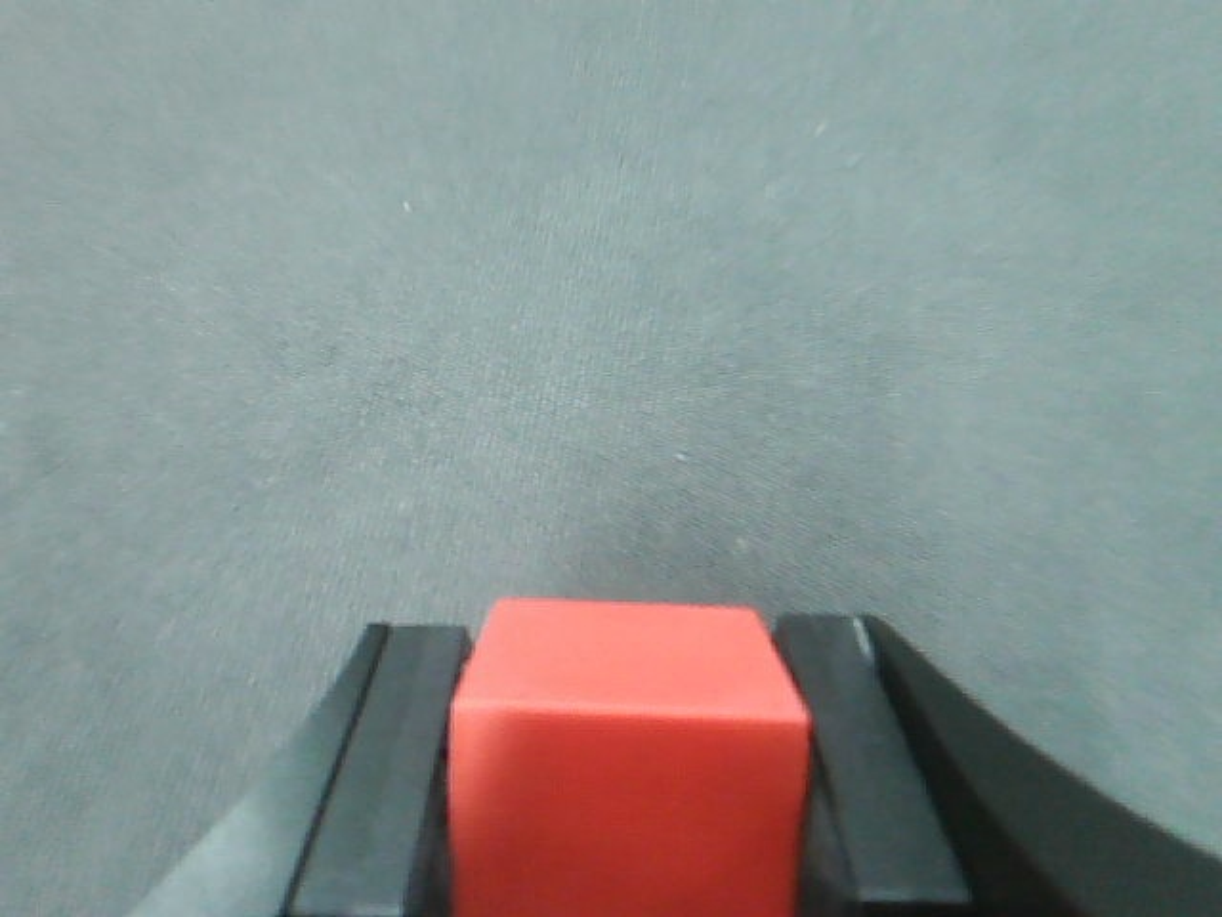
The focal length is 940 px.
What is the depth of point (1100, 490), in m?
0.277
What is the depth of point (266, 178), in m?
0.340
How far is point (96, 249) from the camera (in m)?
0.327
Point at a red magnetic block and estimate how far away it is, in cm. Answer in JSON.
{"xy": [631, 740], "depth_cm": 8.8}
